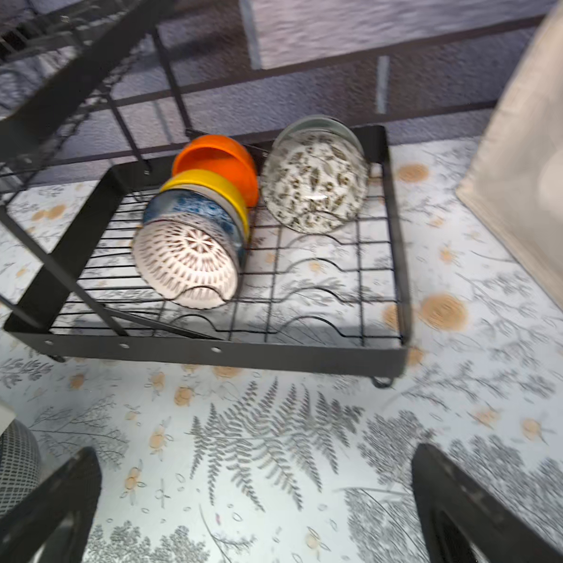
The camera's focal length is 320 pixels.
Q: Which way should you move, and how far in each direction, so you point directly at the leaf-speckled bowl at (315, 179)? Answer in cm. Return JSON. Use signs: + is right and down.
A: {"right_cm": 6.8, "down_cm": -2.7}
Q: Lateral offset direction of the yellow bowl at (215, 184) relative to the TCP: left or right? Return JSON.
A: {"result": "left"}
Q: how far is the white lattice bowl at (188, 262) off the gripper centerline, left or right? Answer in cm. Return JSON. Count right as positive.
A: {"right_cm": -8.1}
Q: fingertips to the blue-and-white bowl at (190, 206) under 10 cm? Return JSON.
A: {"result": false}
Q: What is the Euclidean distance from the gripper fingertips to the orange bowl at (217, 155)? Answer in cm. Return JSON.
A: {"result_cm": 35.6}
